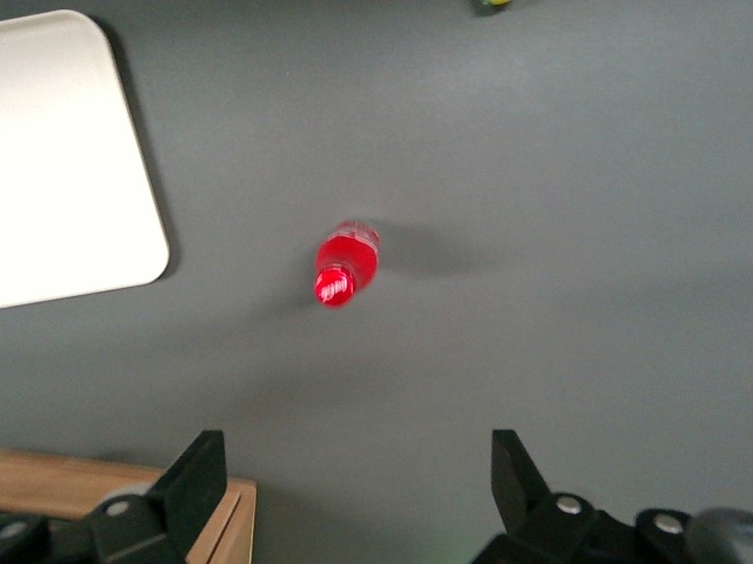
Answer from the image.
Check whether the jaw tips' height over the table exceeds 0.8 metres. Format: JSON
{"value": false}
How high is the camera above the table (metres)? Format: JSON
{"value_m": 0.470}
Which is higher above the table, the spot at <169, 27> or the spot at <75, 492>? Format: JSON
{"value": "spot at <75, 492>"}
